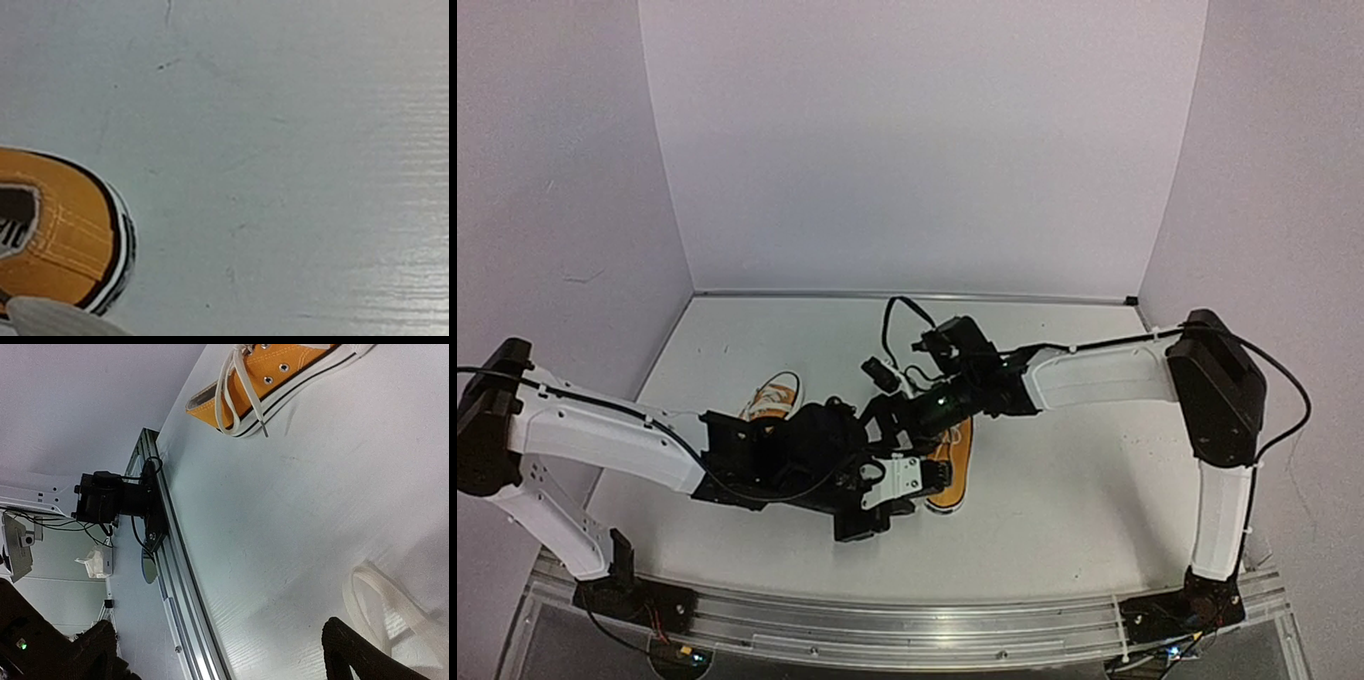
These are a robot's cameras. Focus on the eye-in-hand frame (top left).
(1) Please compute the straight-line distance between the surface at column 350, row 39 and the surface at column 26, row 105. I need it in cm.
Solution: Looks like 14.7 centimeters.
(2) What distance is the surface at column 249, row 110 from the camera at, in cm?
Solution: Somewhere near 23.2 centimeters.
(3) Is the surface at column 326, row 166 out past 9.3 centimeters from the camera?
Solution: yes
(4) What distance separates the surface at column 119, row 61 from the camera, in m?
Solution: Somewhere near 0.250 meters.
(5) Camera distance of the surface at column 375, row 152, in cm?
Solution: Around 21.7 centimeters.
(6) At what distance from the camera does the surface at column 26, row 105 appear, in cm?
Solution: It's roughly 25.1 centimeters from the lens.
